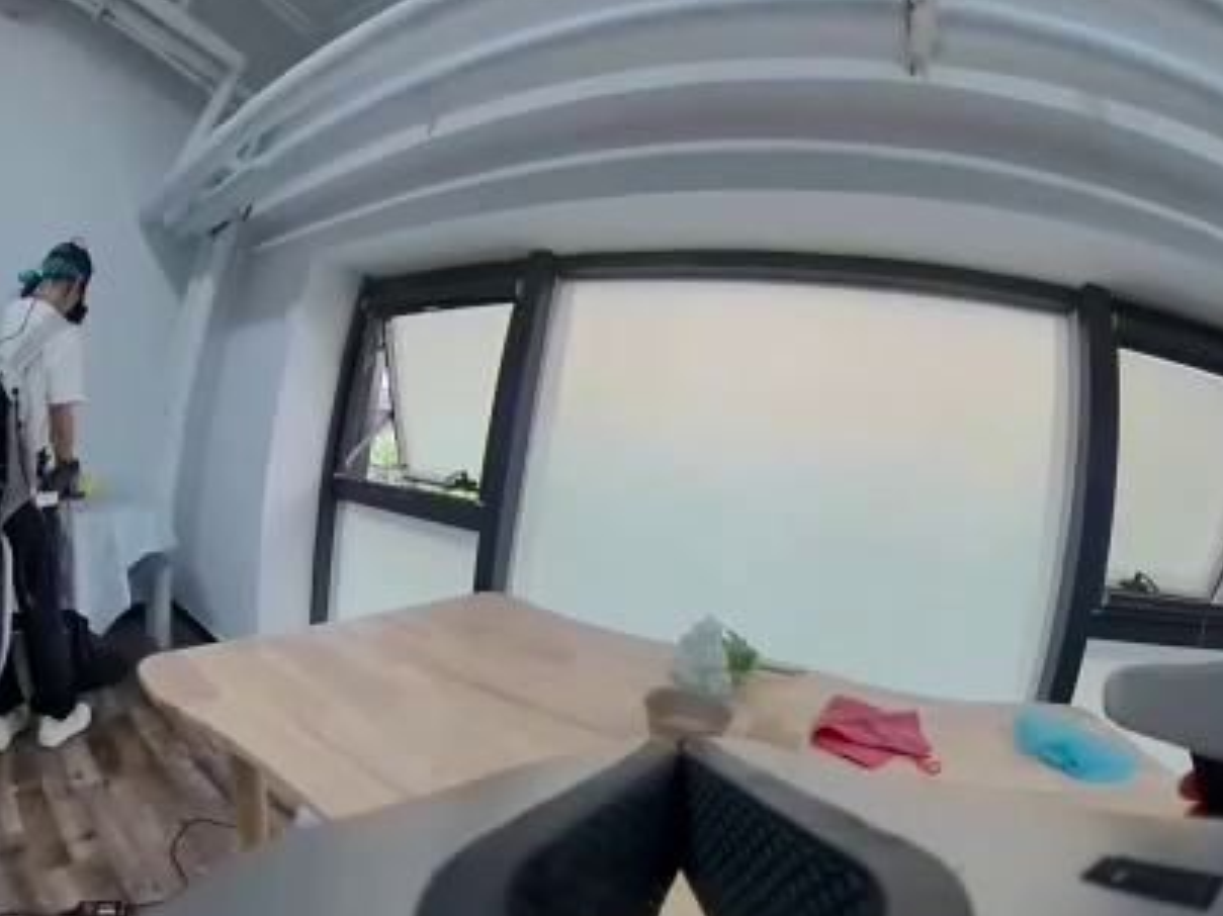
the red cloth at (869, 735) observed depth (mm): 563
